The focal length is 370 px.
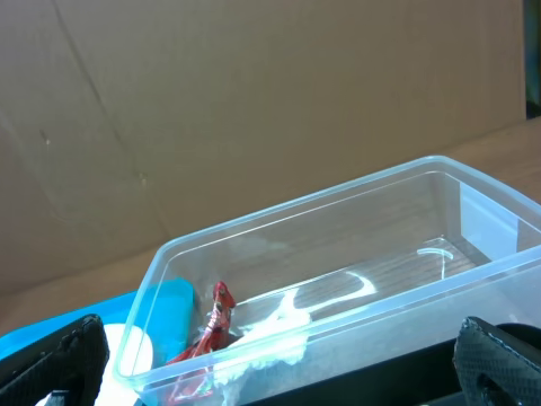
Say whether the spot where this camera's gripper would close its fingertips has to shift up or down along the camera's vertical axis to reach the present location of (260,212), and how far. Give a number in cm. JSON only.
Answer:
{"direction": "up", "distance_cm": 2.4}

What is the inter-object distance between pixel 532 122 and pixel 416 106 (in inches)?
8.50

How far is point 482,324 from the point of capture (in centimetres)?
8.4

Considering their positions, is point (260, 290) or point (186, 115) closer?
point (260, 290)

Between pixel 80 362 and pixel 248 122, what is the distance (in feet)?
1.73

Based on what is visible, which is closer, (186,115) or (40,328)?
(40,328)

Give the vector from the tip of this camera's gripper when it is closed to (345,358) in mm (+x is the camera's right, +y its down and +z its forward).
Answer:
(51, 75, 163)

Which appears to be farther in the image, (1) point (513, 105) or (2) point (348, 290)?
(1) point (513, 105)

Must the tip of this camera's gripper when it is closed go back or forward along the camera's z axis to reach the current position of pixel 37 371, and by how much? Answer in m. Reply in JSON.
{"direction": "back", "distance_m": 0.024}

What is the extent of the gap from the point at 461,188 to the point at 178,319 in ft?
1.00

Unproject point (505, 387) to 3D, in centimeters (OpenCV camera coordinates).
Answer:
(4.9, 3.8, 7.4)

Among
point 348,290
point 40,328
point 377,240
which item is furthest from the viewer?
point 40,328

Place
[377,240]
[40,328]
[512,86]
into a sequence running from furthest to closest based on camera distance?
[512,86], [40,328], [377,240]

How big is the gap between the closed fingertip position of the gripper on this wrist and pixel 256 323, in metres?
0.31

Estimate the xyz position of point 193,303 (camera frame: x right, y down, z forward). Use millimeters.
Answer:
(-83, 109, 399)

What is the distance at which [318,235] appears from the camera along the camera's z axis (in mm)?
415

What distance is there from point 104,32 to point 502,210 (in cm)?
53.4

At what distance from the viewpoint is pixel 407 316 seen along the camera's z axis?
0.24 metres

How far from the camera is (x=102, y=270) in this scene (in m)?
0.63

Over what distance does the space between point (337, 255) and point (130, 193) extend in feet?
1.21

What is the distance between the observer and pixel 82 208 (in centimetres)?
60.8

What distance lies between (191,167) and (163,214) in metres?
0.10

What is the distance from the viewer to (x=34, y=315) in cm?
56.5

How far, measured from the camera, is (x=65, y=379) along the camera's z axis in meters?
0.08

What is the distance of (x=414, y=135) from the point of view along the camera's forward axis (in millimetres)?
630

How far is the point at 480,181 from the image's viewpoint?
0.31m

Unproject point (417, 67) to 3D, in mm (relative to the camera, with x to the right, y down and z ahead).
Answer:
(239, -221, 585)
